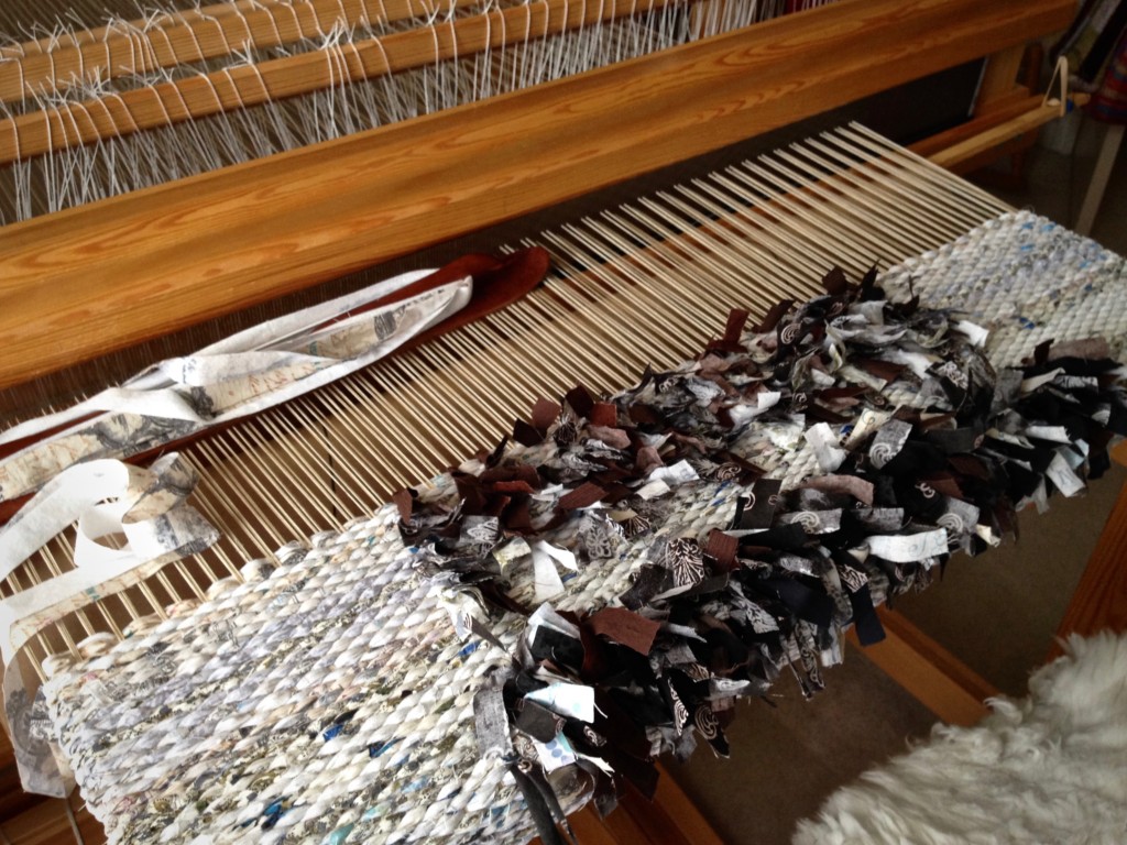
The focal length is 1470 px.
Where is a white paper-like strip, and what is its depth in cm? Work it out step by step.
Location: (908, 546)
Opposite edges: (870, 549), (945, 544)
Size in pixels = √((945 − 870)² + (549 − 544)²) = 75 px
Physical size ≈ 5.2 cm
Distance from the camera = focal length × physical size ÷ size in pixels = 1470 × 5.2 ÷ 75 = 101.9 cm
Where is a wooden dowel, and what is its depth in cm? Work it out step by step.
Location: (996, 135)
Opposite edges: (934, 163), (1085, 97)
Size in pixels = √((1085 − 934)² + (163 − 97)²) = 165 px
Physical size ≈ 16.4 cm
Distance from the camera = focal length × physical size ÷ size in pixels = 1470 × 16.4 ÷ 165 = 146.1 cm
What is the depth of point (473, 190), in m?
1.190
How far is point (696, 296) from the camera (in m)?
1.215
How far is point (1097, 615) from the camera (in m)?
1.348
